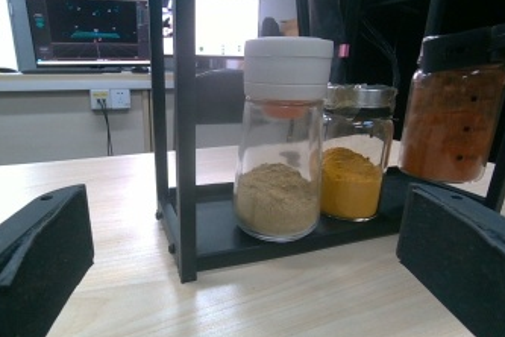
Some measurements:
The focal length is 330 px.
Q1. Answer true or false: the white-capped jar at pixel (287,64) is to the right of the monitor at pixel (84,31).
A1. True

Q2. Coming at the white-capped jar from the same side as the monitor: is that the right or left in the camera image?
A2. Left

Q3. Would the white-capped jar lead if the monitor and the white-capped jar got reeled in toward the camera together?
A3. Yes

